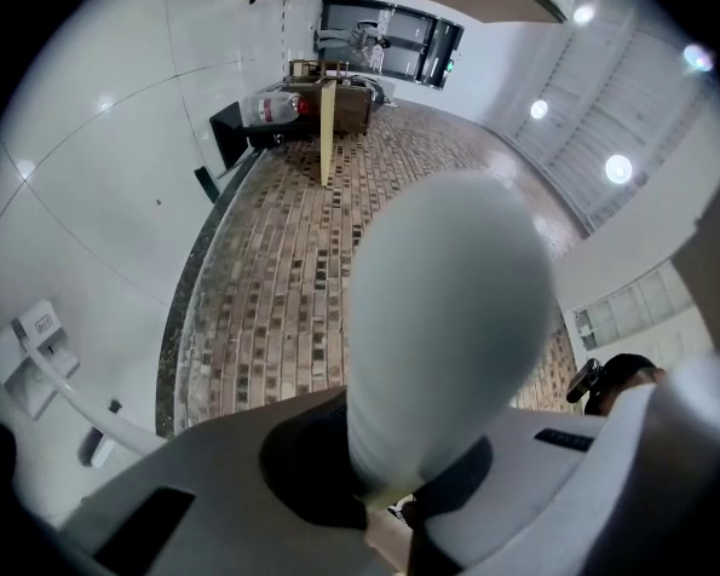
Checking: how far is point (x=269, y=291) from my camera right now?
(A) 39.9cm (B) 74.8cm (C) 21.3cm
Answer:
B
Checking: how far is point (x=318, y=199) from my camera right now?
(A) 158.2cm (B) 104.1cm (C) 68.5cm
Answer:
B
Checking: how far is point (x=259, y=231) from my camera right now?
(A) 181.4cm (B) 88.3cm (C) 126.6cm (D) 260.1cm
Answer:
B
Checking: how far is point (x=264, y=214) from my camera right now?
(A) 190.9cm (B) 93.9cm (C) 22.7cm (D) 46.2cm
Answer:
B
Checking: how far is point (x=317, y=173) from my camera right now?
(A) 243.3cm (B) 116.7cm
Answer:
B
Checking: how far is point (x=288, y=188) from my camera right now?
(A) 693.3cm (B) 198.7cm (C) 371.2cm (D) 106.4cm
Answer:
D
